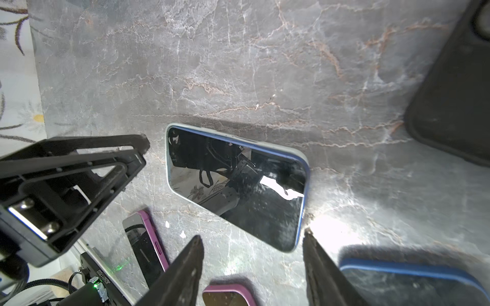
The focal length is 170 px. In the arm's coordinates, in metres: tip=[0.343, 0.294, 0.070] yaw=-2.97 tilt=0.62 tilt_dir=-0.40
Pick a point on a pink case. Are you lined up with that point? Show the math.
Pink case: at (237, 288)
Spot straight below the gripper: (279, 209)
Offset right in the picture ≈ -0.044 m
Offset up in the picture ≈ -0.093 m
Picture right, in the arm's axes = (cos(yaw), sin(yaw)) = (cos(-2.97), sin(-2.97)) = (-0.985, -0.171)
Picture up, in the arm's axes = (-sin(yaw), cos(yaw)) = (0.171, -0.985)
Move = offset right × picture right + offset up × picture up = -0.044 × (-0.985, -0.171) + (-0.093) × (0.171, -0.985) = (0.027, 0.099) m
New position = tip + move = (0.343, 0.294) + (0.027, 0.099) = (0.370, 0.393) m
Length of the move = √(0.027² + 0.099²) = 0.103 m
Lined up (within 0.02 m)? 0.103 ≥ 0.02, so no
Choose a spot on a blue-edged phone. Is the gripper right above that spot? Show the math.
Blue-edged phone: at (392, 284)
Spot straight below the gripper: (279, 209)
Offset right in the picture ≈ 0.072 m
Offset up in the picture ≈ -0.031 m
Picture right, in the arm's axes = (cos(yaw), sin(yaw)) = (cos(-2.97), sin(-2.97)) = (-0.985, -0.171)
Picture up, in the arm's axes = (-sin(yaw), cos(yaw)) = (0.171, -0.985)
Move = offset right × picture right + offset up × picture up = 0.072 × (-0.985, -0.171) + (-0.031) × (0.171, -0.985) = (-0.076, 0.018) m
New position = tip + move = (0.343, 0.294) + (-0.076, 0.018) = (0.267, 0.312) m
Length of the move = √((-0.076)² + 0.018²) = 0.078 m
Lined up (within 0.02 m)? 0.078 ≥ 0.02, so no
